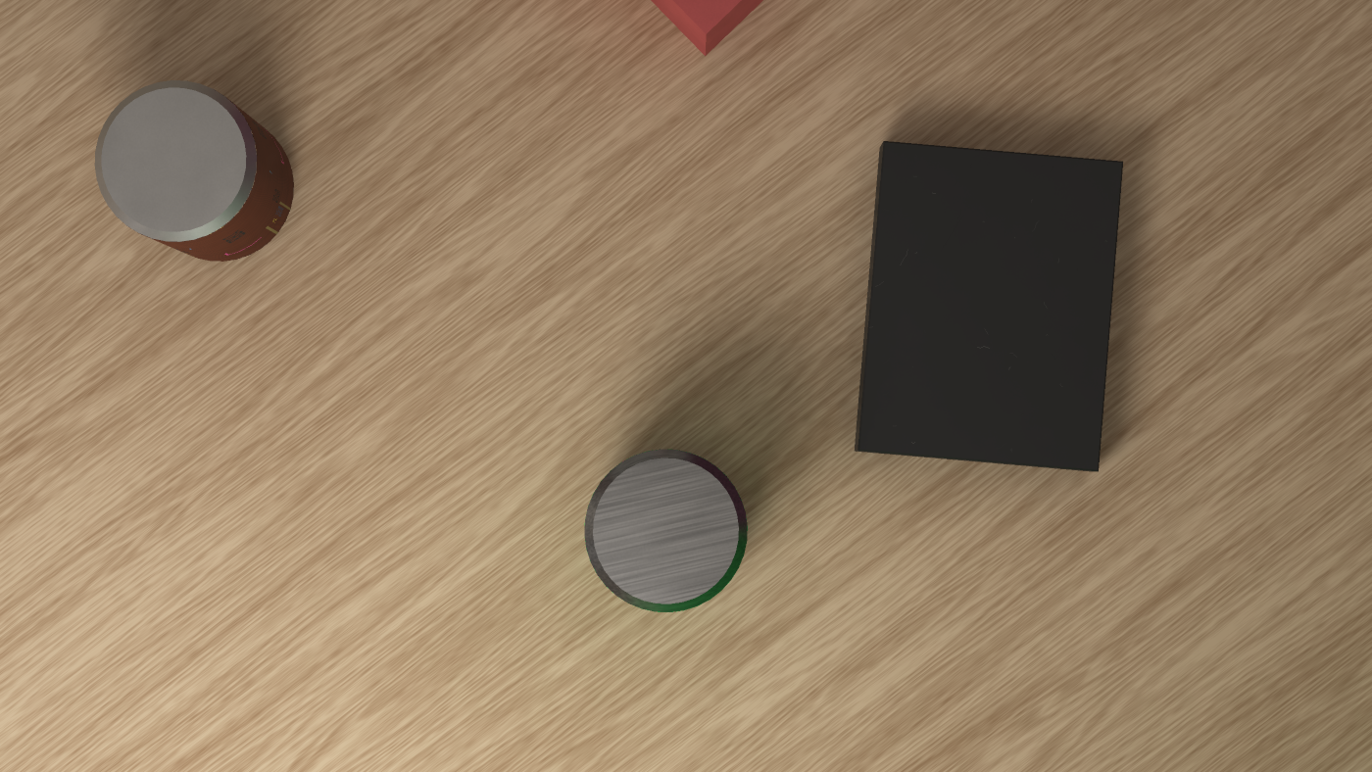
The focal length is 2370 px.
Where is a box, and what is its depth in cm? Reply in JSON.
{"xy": [989, 306], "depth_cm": 115.8}
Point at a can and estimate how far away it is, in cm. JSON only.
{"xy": [665, 530], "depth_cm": 107.1}
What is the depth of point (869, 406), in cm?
115.6
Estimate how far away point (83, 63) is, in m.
1.190
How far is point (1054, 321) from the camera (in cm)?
115.8
